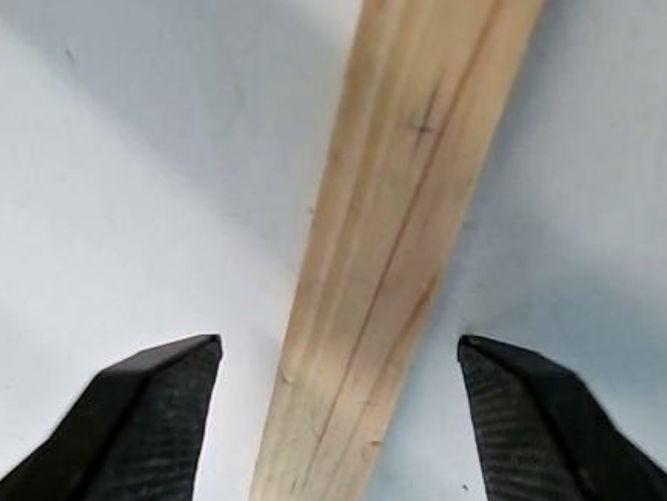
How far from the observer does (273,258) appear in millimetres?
106

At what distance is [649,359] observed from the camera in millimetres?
89

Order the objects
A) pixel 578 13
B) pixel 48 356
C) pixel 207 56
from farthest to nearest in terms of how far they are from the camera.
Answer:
1. pixel 48 356
2. pixel 207 56
3. pixel 578 13

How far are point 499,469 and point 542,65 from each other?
6.7cm

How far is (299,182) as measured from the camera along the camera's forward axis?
0.330 ft

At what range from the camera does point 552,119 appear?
0.267ft

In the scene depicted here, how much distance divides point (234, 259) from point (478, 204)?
55 mm

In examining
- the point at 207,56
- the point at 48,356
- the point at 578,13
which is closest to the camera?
the point at 578,13

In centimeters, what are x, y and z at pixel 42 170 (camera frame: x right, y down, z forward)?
(-7.2, -1.9, 11.9)

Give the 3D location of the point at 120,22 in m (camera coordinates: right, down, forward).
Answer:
(-0.045, -0.047, 0.105)

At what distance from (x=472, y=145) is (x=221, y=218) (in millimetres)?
57

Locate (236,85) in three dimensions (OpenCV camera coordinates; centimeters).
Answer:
(-2.0, -3.3, 10.0)

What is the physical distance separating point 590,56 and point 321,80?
0.046 metres

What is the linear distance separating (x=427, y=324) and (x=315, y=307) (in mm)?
24

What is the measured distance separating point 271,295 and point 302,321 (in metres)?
0.016

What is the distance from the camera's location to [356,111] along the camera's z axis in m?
0.079

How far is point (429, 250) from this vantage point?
0.085m

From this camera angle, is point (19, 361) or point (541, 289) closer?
point (541, 289)

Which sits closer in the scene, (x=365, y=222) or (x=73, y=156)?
(x=365, y=222)

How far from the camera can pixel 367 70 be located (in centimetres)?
7.6

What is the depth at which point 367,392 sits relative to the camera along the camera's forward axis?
97 millimetres

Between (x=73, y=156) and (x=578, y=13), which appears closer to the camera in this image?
(x=578, y=13)

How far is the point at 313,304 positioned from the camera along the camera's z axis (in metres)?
0.093
